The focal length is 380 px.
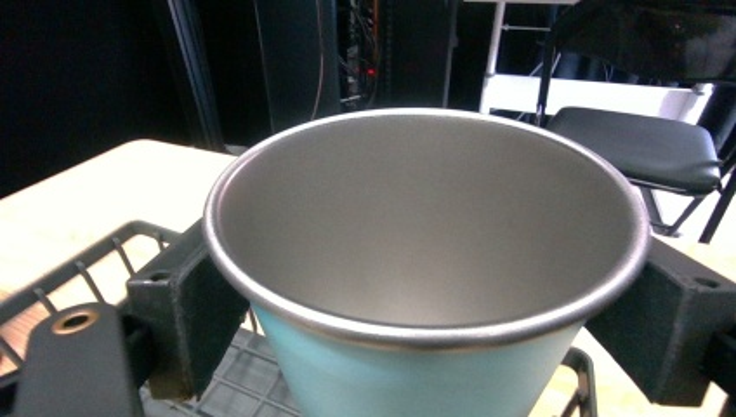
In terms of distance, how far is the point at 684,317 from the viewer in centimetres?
6.1

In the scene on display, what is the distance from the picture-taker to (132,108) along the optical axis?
1251 millimetres

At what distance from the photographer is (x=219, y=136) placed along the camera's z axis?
4.844 feet

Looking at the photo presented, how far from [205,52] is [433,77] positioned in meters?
0.88

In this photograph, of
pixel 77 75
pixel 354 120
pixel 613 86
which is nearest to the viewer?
pixel 354 120

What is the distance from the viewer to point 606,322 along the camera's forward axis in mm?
78

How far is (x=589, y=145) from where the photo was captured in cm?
90.1

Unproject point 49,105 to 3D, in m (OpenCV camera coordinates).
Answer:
(-0.878, -0.284, 1.034)

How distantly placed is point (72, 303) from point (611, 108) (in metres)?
1.80

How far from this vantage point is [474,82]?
1.80m

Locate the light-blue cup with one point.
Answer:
(408, 372)

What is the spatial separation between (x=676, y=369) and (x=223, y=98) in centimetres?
154.9

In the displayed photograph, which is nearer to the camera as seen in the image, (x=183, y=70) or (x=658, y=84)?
(x=183, y=70)

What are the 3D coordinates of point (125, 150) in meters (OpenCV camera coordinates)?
(-0.341, -0.082, 0.530)

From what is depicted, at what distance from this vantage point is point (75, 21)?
1.05m

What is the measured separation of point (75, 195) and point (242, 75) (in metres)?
0.99

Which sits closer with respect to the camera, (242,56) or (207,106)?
(242,56)

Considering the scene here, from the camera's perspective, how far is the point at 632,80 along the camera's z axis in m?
1.62
